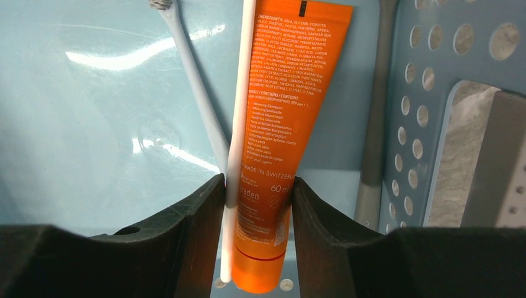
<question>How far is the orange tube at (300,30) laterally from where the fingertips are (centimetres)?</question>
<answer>Right: 2.0 cm</answer>
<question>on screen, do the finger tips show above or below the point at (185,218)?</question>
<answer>Above</answer>
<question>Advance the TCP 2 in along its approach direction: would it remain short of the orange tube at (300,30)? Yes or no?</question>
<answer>No</answer>
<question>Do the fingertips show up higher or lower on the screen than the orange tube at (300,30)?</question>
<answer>Lower</answer>
